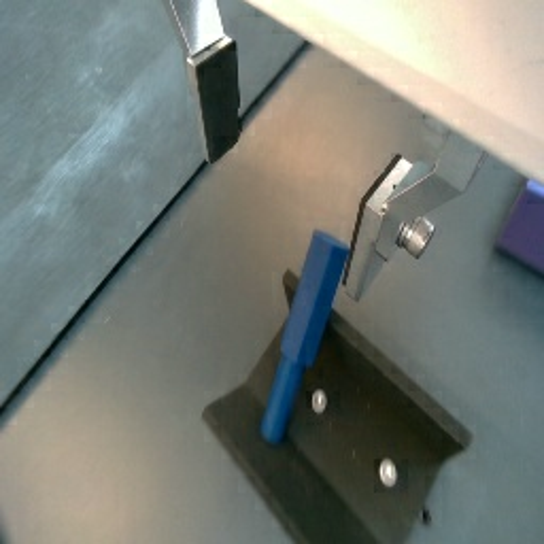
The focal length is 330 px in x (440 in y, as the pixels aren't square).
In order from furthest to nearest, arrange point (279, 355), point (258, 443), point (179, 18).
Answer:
point (279, 355), point (258, 443), point (179, 18)

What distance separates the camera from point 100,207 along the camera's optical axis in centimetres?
28.9

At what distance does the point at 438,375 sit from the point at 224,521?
15.8 centimetres

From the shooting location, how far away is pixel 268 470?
0.188 meters

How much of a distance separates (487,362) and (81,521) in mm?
286

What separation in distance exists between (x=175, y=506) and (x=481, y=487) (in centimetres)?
18.9

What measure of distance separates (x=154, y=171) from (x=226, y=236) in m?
0.084

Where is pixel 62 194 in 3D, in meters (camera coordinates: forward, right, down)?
(0.278, -0.172, -0.049)

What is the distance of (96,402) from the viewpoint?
0.843 ft

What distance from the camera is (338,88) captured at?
13.26 inches

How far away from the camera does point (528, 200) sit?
8.03 inches

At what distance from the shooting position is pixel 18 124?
267mm

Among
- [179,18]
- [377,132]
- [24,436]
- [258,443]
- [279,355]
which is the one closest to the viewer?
[179,18]

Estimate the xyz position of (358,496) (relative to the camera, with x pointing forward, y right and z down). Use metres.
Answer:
(0.196, 0.055, 0.101)

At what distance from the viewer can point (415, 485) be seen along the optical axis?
19.3 cm

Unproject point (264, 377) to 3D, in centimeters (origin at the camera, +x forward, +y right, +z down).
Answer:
(23.3, -0.1, 5.6)

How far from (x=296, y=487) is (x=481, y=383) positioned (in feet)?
0.427

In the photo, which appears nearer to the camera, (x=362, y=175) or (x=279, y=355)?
(x=279, y=355)

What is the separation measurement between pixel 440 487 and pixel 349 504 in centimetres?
5.5

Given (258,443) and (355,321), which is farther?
(355,321)

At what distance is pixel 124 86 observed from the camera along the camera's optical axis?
29.6cm

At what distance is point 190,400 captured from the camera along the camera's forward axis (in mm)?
244
